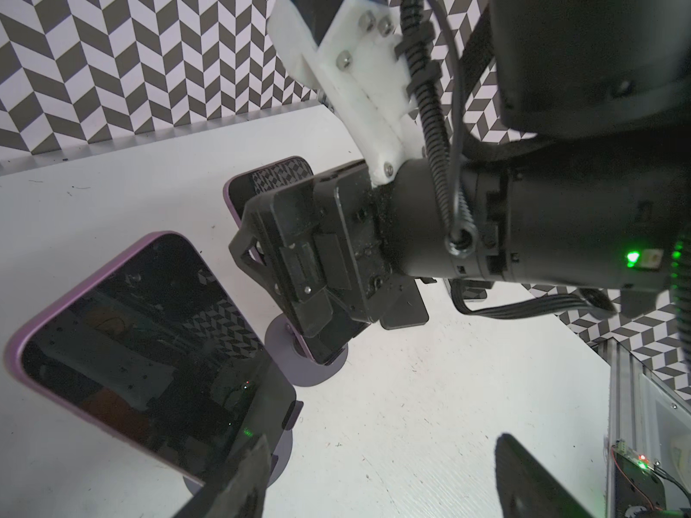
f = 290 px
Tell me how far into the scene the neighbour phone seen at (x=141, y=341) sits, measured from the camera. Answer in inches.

Around 5 in.

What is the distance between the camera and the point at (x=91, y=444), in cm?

It's roughly 22 cm from the lens.

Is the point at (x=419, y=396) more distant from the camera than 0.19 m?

yes

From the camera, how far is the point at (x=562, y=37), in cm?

Roughly 7 cm.

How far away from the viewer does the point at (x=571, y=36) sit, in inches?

3 in, roughly.

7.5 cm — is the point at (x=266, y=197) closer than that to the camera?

no

